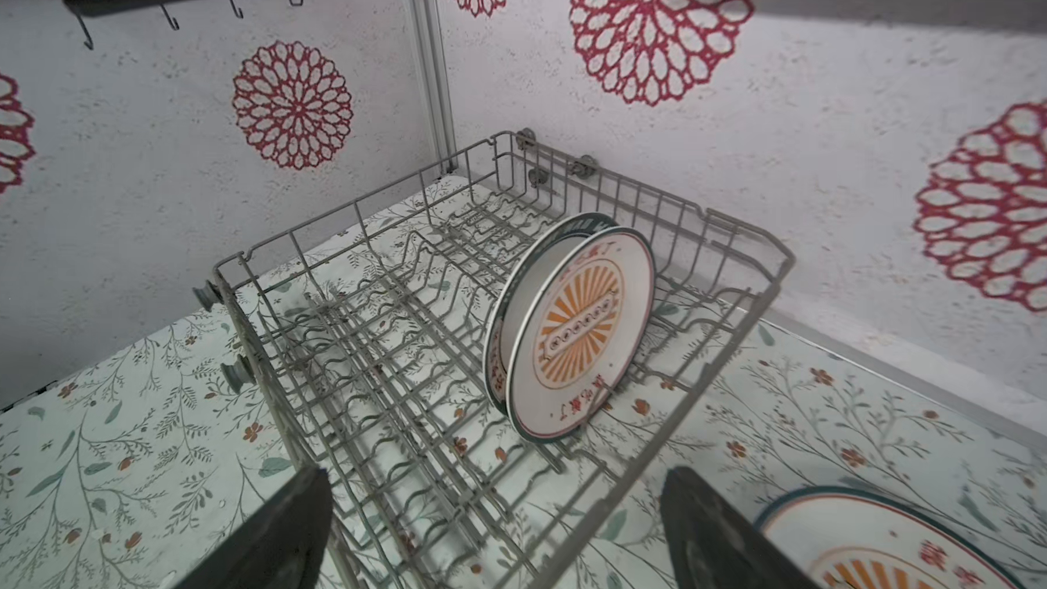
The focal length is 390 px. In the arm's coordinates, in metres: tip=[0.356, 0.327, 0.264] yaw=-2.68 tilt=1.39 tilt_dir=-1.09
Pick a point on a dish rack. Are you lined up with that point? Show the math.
Dish rack: at (360, 362)
Where the gripper would land if lowered straight down: below the image
Offset right in the image ≈ -0.172 m
Offset up in the image ≈ 0.244 m
Image right, in the arm's axes = (cos(yaw), sin(yaw)) = (cos(-2.68), sin(-2.68)) = (-0.895, -0.445)
Image up, in the arm's axes = (-sin(yaw), cos(yaw)) = (0.445, -0.895)
Move = offset right * image right + offset up * image up = -0.172 * (-0.895, -0.445) + 0.244 * (0.445, -0.895) = (0.263, -0.142) m
Target = tip + move = (0.356, 0.327) + (0.263, -0.142) = (0.619, 0.185) m
Distance to move = sqrt(0.263^2 + (-0.142)^2) = 0.299 m
Lined up (within 0.02 m)? 0.299 >= 0.02, so no
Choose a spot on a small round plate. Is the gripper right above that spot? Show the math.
Small round plate: at (589, 313)
Where the gripper would land if lowered straight down: below the image
Offset right in the image ≈ 0.068 m
Offset up in the image ≈ 0.192 m
Image right, in the arm's axes = (cos(yaw), sin(yaw)) = (cos(-2.68), sin(-2.68)) = (-0.895, -0.445)
Image up, in the arm's axes = (-sin(yaw), cos(yaw)) = (0.445, -0.895)
Move = offset right * image right + offset up * image up = 0.068 * (-0.895, -0.445) + 0.192 * (0.445, -0.895) = (0.025, -0.202) m
Target = tip + move = (0.356, 0.327) + (0.025, -0.202) = (0.381, 0.125) m
Distance to move = sqrt(0.025^2 + (-0.202)^2) = 0.204 m
Lined up (within 0.02 m)? 0.204 >= 0.02, so no
